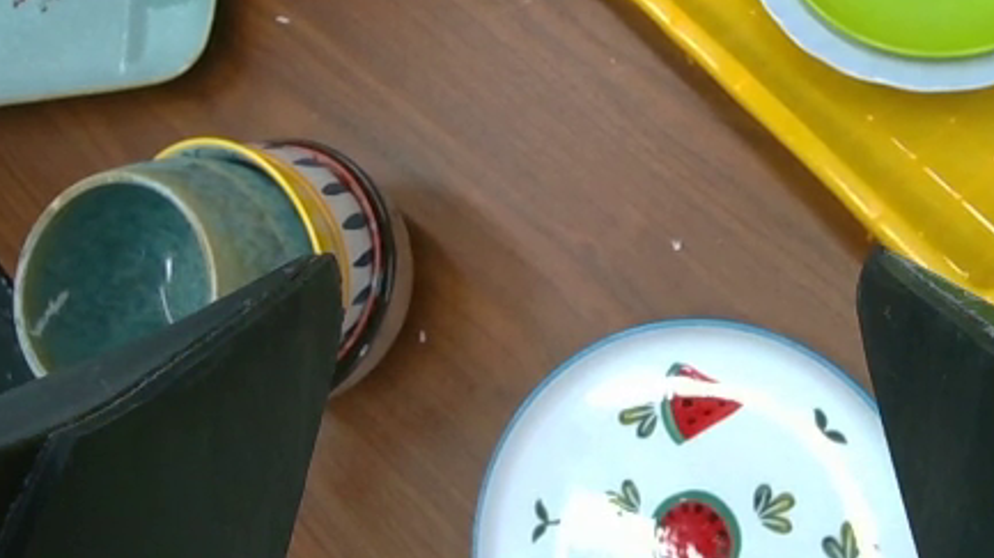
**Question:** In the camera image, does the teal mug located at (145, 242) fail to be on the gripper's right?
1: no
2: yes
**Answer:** 2

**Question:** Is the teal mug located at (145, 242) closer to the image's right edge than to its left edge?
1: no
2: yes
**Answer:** 1

